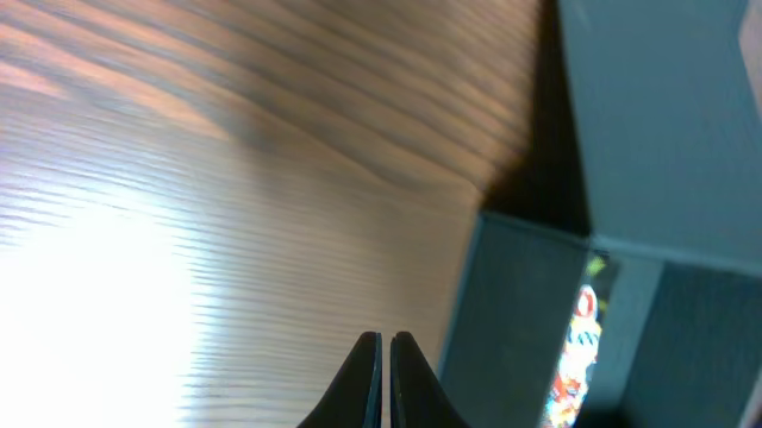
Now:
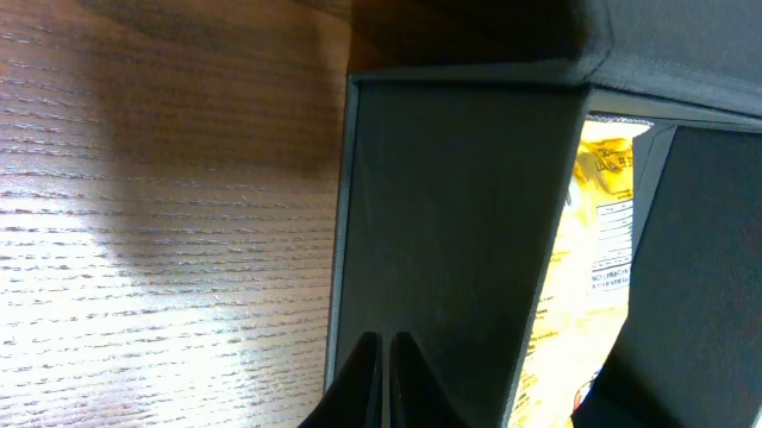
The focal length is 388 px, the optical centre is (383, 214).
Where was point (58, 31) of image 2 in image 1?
[359, 180]
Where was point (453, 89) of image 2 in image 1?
[530, 231]
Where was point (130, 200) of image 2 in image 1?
[360, 256]
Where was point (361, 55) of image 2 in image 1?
[476, 198]
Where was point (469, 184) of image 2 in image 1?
[534, 274]
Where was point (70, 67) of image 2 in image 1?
[358, 194]
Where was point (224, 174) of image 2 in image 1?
[401, 249]
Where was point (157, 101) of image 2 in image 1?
[385, 212]
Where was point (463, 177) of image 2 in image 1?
[531, 271]
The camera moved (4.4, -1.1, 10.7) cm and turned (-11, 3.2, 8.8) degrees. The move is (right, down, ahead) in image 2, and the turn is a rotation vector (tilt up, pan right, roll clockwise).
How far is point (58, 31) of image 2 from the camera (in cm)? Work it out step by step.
In image 1: (359, 180)
Lens distortion: small
Corrected for the turn = (359, 180) rotated by (11, -3.2, -8.8) degrees = (325, 109)
Disparity in x = 325 − 58 = 267 px
Pixels from centre = 325 − 383 = -58 px
Depth = (focal length × move right − pixels from centre × move ahead) / disparity = (388 × 4.4 − (-58) × 10.7) / 267 = (1707.2 − (-620.6)) / 267 = 2327.8 / 267 = 8.7 cm
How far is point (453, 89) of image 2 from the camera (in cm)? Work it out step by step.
In image 1: (530, 231)
Lens distortion: small
Corrected for the turn = (530, 231) rotated by (11, -3.2, -8.8) degrees = (503, 136)
Disparity in x = 503 − 453 = 50 px
Pixels from centre = 503 − 383 = 120 px
Depth = (focal length × move right − pixels from centre × move ahead) / disparity = (388 × 4.4 − 120 × 10.7) / 50 = (1707.2 − 1284) / 50 = 423.2 / 50 = 8.5 cm
